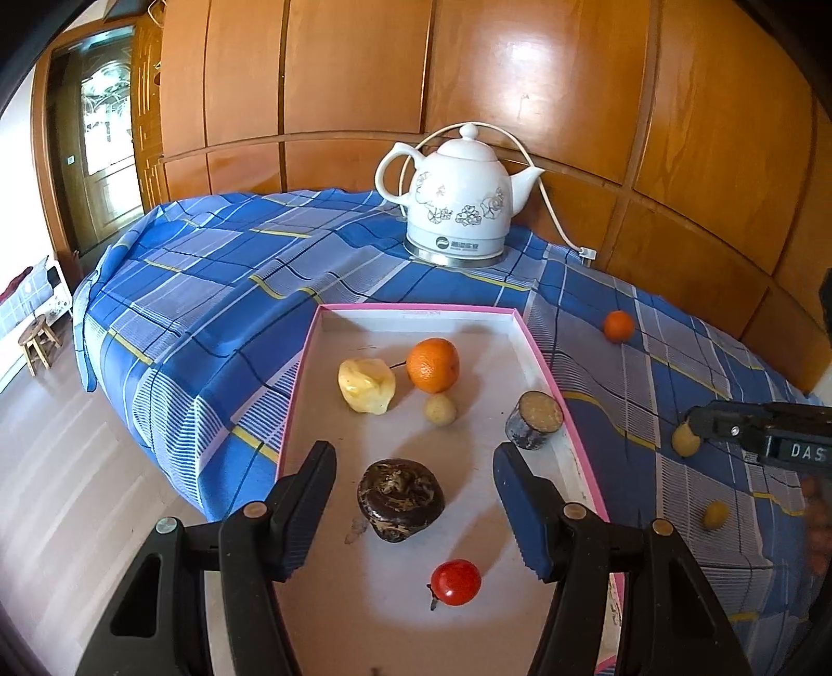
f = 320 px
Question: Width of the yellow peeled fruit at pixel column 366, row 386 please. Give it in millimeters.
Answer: 40mm.

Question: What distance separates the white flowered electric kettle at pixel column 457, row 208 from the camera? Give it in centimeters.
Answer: 36.3cm.

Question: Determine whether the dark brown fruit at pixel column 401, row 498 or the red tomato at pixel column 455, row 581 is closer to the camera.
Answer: The red tomato.

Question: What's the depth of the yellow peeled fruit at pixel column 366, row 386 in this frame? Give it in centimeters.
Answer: 21.3cm.

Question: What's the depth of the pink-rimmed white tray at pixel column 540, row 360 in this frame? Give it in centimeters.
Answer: 24.5cm.

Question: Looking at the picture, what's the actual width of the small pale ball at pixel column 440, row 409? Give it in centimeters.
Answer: 2.2cm.

